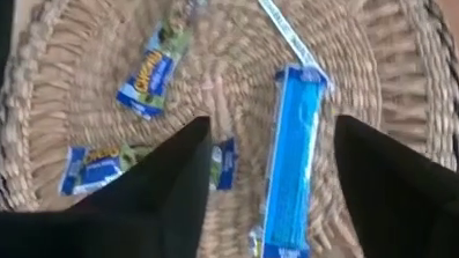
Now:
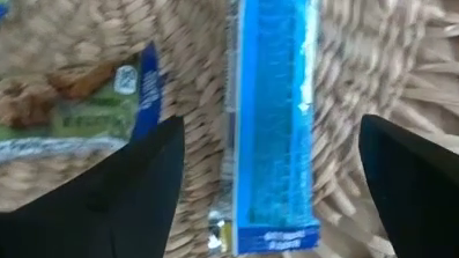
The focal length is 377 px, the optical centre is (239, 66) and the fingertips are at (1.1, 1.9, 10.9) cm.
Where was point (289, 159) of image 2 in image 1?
[295, 206]
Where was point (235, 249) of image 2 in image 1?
[261, 256]
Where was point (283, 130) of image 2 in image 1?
[294, 191]
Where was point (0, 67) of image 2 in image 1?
[148, 138]
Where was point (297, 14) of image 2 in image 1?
[306, 133]
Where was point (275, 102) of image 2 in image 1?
[291, 176]
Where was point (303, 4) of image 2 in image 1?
[309, 127]
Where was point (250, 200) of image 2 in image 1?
[272, 228]
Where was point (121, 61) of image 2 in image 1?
[214, 144]
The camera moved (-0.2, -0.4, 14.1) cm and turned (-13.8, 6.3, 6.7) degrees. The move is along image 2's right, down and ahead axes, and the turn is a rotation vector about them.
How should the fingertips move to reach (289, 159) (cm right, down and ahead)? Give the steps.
In image 1: (295, 206)
Lens distortion: small
Without the rotation = (295, 206) rotated by (13.8, -6.3, -6.7) degrees = (261, 104)
Disparity in y = 104 - 159 = -55 px
Pixels from centre = 104 - 66 = 38 px
Depth = (focal length × move down - pixels from centre × move ahead) / disparity = (377 × (-0.4) - 38 × 14.1) / (-55) = (-150.8 - 535.8) / (-55) = -686.6 / (-55) = 12.5 cm
Right of the camera = (x - centre x) × depth / focal length = (289 - 239) × 12.5 / 377 = 1.7 cm
Down from the camera = (y - centre y) × depth / focal length = (159 - 66) × 12.5 / 377 = 3.1 cm
Offset = (right, down, depth) - fingertips = (1.7, 3.1, 12.5) - (1.1, 1.9, 10.9) = (0.6, 1.2, 1.6) cm
Between the fingers? maybe
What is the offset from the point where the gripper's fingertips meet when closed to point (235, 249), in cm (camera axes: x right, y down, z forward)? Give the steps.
In image 1: (261, 256)
Lens distortion: small
Without the rotation = (261, 256) rotated by (13.8, -6.3, -6.7) degrees = (234, 151)
Disparity in y = 151 - 249 = -98 px
Pixels from centre = 151 - 66 = 85 px
Depth = (focal length × move down - pixels from centre × move ahead) / disparity = (377 × (-0.4) - 85 × 14.1) / (-98) = (-150.8 - 1198.5) / (-98) = -1349.3 / (-98) = 13.8 cm
Right of the camera = (x - centre x) × depth / focal length = (235 - 239) × 13.8 / 377 = -0.1 cm
Down from the camera = (y - centre y) × depth / focal length = (249 - 66) × 13.8 / 377 = 6.7 cm
Offset = (right, down, depth) - fingertips = (-0.1, 6.7, 13.8) - (1.1, 1.9, 10.9) = (-1.2, 4.8, 2.9) cm
Between the fingers? no
